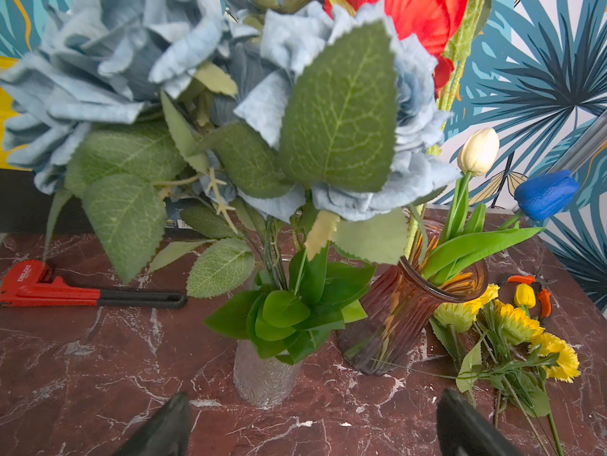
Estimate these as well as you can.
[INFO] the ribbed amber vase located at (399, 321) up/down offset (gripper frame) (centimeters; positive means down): 13.4
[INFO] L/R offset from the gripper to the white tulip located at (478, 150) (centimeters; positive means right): 16.6
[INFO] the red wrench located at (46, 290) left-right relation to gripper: left
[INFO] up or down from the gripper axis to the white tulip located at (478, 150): up
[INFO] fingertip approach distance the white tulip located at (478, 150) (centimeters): 22.9
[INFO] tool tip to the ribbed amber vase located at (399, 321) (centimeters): 25.0
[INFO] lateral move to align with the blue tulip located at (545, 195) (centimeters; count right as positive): 19.6
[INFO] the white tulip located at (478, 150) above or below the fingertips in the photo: above
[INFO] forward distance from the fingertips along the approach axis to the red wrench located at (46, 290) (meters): 0.234
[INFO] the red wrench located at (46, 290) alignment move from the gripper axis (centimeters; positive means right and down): -34.8, 12.8
